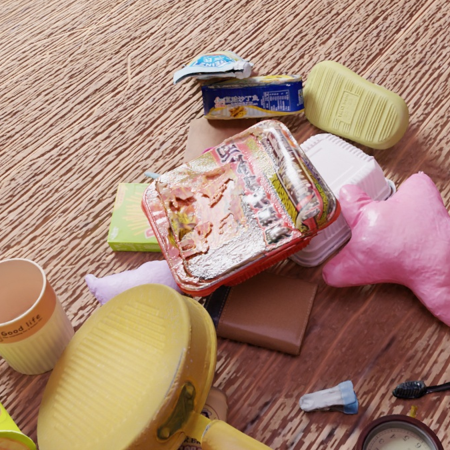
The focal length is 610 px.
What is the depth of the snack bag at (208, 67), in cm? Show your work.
Opposite edges: (173, 74), (252, 68)
Actual size ≈ 11.5 cm
Size in pixels = √((252 − 173)² + (74 − 68)²) = 79 px
Depth = focal length × actual size / size in pixels = 610 × 11.5 / 79 = 88.8 cm
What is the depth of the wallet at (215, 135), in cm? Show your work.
Opposite edges: (183, 162), (256, 120)
Actual size ≈ 11.8 cm
Size in pixels = √((256 − 183)² + (162 − 120)²) = 84 px
Depth = focal length × actual size / size in pixels = 610 × 11.8 / 84 = 85.7 cm
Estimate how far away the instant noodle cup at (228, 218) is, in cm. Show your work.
Opposite edges: (162, 254), (316, 169)
Actual size ≈ 19.2 cm
Size in pixels = √((316 − 162)² + (254 − 169)²) = 176 px
Depth = focal length × actual size / size in pixels = 610 × 19.2 / 176 = 66.5 cm
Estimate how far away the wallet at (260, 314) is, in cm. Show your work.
Opposite edges: (206, 299), (307, 323)
Actual size ≈ 11.4 cm
Size in pixels = √((307 − 206)² + (323 − 299)²) = 104 px
Depth = focal length × actual size / size in pixels = 610 × 11.4 / 104 = 66.9 cm
